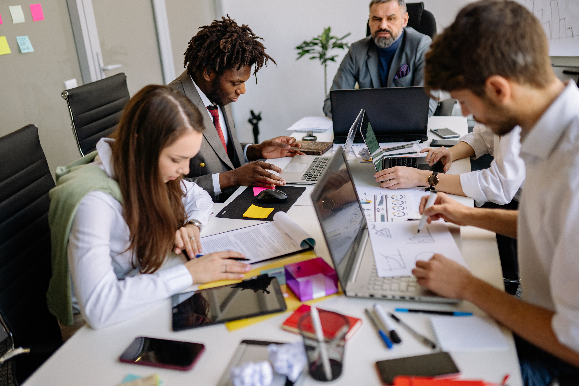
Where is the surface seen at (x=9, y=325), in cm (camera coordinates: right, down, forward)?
(-71, 34, 105)

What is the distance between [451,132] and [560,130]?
59.6 inches

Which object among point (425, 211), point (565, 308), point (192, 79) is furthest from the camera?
point (192, 79)

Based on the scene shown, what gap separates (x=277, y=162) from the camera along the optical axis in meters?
2.02

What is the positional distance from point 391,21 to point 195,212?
75.3 inches

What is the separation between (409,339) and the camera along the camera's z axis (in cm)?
83

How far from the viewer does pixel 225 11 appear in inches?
158

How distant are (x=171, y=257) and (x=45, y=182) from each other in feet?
1.70

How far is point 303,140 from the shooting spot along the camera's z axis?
7.57ft

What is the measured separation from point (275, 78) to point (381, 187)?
111 inches

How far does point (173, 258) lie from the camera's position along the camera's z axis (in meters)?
1.20

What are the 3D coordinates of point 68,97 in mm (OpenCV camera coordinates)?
(-993, -429, 1863)

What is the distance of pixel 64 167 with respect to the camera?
1.24 metres

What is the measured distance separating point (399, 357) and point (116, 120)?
1.94m

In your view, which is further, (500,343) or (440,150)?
(440,150)

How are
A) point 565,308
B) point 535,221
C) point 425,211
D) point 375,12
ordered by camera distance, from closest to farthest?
1. point 565,308
2. point 535,221
3. point 425,211
4. point 375,12

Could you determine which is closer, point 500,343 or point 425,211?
point 500,343

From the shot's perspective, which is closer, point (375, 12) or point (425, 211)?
point (425, 211)

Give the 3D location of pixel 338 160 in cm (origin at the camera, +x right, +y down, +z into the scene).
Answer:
(13, -8, 108)

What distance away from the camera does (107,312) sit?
0.92m

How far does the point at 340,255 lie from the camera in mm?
989

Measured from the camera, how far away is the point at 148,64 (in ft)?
11.6

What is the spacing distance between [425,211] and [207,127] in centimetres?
106
